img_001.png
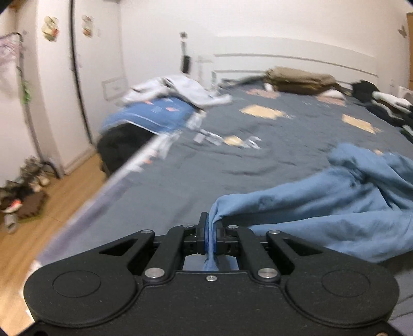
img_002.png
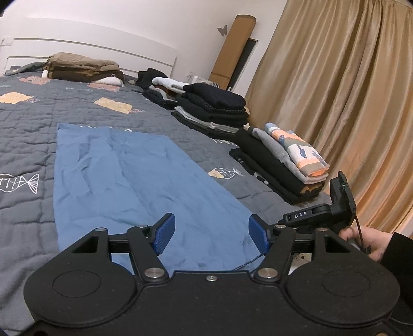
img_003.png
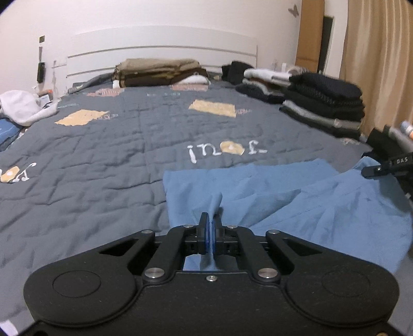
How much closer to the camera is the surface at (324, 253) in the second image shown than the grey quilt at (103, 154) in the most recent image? 295 millimeters
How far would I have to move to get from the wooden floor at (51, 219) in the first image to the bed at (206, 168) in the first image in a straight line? 1174 millimeters
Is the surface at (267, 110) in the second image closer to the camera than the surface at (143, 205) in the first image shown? nope
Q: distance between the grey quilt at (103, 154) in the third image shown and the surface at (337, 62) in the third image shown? 1963 millimeters
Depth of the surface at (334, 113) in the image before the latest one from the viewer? 1204 millimeters
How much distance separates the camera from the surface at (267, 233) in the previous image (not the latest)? 100 millimeters
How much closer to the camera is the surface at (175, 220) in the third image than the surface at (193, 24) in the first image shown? 1251 millimeters
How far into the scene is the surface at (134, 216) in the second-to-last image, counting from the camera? 255 millimeters
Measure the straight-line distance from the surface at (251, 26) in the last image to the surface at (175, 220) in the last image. 1930 millimeters
